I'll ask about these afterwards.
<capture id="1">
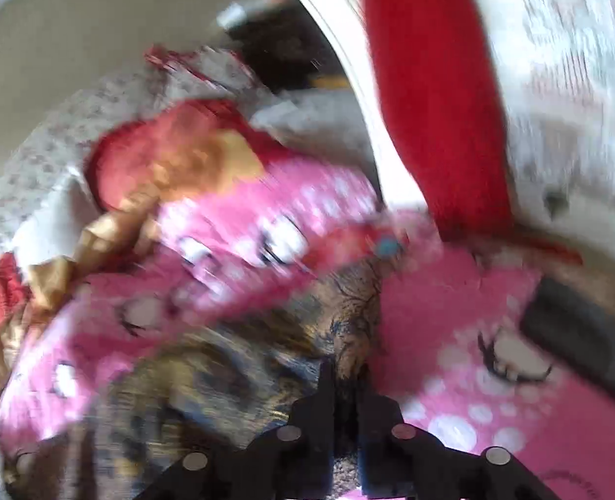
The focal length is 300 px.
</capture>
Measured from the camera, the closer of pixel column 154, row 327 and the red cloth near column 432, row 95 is the red cloth near column 432, row 95.
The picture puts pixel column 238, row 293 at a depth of 0.269m.
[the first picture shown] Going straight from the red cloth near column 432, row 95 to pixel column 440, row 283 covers 0.139m.
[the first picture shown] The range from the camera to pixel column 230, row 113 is 0.673m.
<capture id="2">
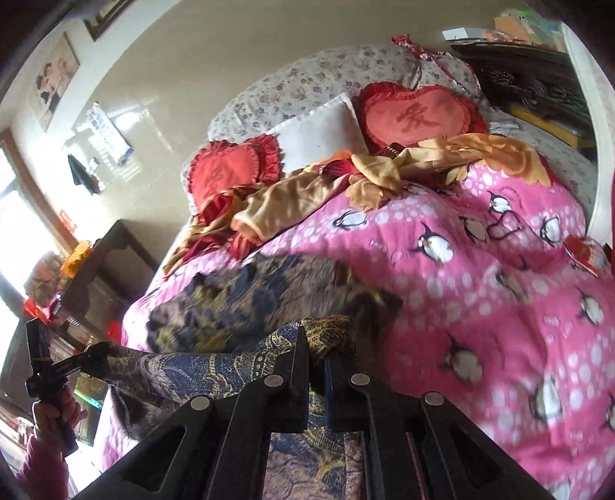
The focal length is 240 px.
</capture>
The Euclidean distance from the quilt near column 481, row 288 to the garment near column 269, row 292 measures 0.242m.
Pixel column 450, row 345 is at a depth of 0.198m.
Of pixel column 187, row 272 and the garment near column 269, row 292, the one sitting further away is pixel column 187, row 272.
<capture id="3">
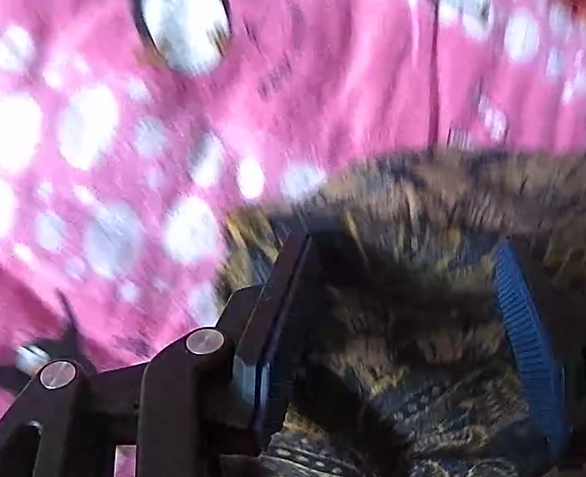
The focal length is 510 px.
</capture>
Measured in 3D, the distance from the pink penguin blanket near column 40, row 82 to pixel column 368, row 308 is 0.128m.
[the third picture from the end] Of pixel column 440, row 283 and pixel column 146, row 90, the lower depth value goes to pixel column 440, row 283.
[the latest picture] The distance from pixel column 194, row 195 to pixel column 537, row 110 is 0.151m.
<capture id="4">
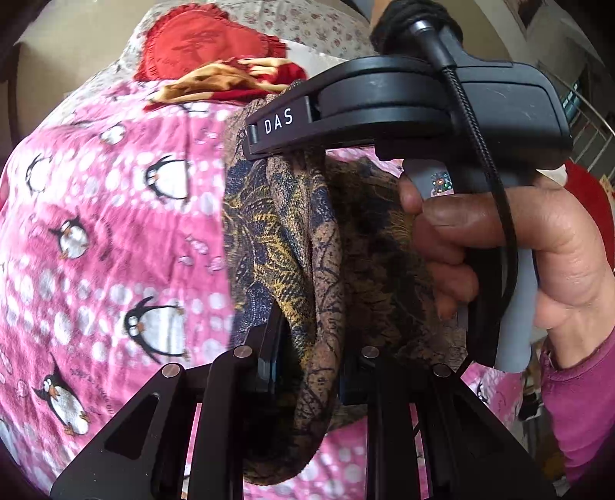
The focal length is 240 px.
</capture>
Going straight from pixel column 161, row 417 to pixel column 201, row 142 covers 0.258m.
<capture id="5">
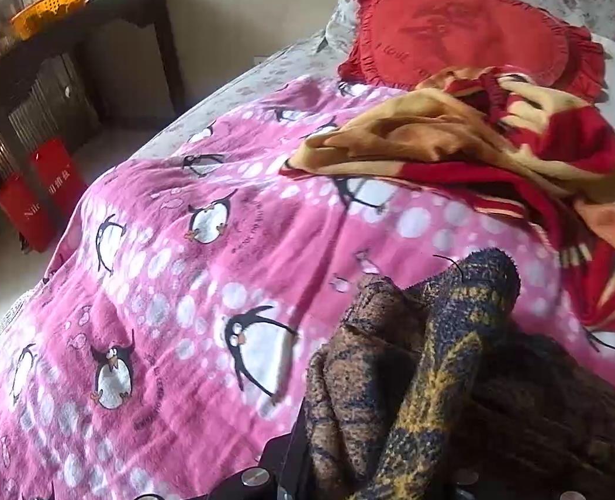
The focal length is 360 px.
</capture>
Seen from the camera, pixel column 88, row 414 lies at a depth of 0.196m.
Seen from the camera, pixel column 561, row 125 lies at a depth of 0.188m.
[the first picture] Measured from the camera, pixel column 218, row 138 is 0.324m away.
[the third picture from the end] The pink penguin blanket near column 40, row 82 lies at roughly 0.148m from the camera.
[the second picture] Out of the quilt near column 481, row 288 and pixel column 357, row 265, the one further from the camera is pixel column 357, row 265.
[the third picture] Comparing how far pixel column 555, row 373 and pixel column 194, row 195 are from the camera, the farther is pixel column 194, row 195.
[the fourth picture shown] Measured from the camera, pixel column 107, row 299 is 0.134m away.
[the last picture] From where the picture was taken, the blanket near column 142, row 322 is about 0.232m away.
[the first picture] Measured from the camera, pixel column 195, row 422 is 0.132m away.
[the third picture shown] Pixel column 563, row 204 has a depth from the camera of 0.177m.
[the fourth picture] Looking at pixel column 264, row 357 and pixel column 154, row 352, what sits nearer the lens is pixel column 264, row 357.
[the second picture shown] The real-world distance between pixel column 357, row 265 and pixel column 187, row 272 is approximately 0.352m.
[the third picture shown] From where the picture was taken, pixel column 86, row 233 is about 0.155m away.
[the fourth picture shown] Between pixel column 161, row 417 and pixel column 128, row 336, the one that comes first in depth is pixel column 161, row 417.
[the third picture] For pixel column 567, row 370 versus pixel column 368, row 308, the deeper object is pixel column 368, row 308.
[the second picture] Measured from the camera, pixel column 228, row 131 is 0.776m away.
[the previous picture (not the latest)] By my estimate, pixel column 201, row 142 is 0.225m from the camera.
